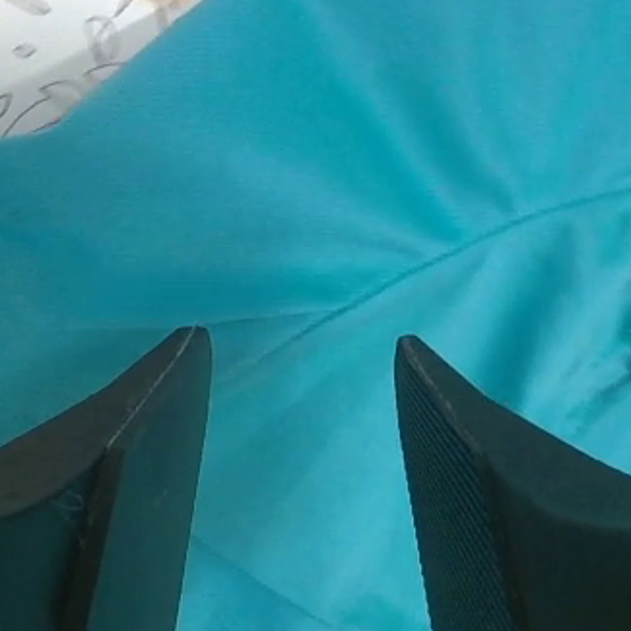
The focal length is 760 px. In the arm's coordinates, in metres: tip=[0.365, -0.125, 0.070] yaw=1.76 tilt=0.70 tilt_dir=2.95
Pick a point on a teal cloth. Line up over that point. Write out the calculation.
Teal cloth: pixel (575, 111)
Going straight down, the gripper lands at: (248, 290)
Offset right in the picture ≈ 0.099 m
Offset up in the picture ≈ 0.041 m
Picture right, in the arm's axes = (cos(yaw), sin(yaw)) = (cos(1.76), sin(1.76)) = (-0.188, 0.982)
Picture up, in the arm's axes = (-sin(yaw), cos(yaw)) = (-0.982, -0.188)
Move = offset right · picture right + offset up · picture up = 0.099 · (-0.188, 0.982) + 0.041 · (-0.982, -0.188) = (-0.059, 0.090) m
Target = tip + move = (0.365, -0.125) + (-0.059, 0.090) = (0.306, -0.035) m
Length of the move = √((-0.059)² + 0.090²) = 0.108 m
Lined up already (within 0.02 m)? 0.108 ≥ 0.02, so no
